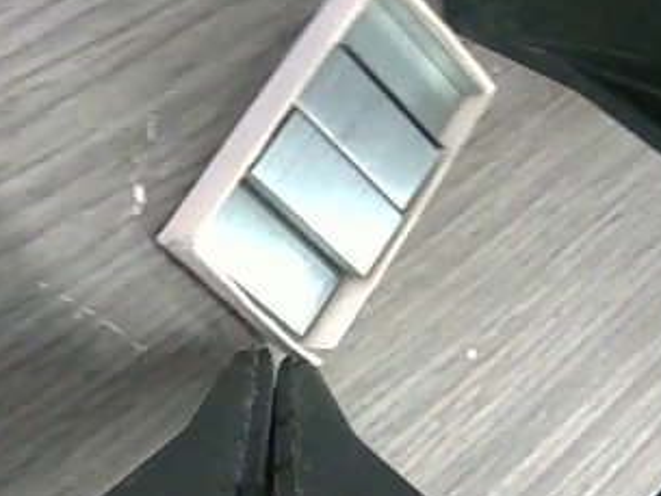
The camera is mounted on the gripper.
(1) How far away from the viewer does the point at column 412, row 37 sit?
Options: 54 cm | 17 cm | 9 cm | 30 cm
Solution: 17 cm
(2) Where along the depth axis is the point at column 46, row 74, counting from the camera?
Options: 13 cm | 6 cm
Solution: 13 cm
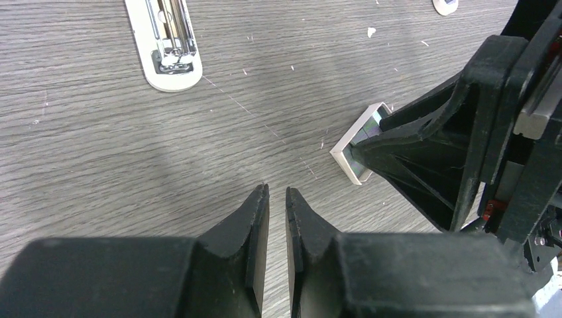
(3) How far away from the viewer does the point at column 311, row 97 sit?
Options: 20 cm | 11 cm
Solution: 20 cm
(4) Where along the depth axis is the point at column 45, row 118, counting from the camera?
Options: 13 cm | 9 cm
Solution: 13 cm
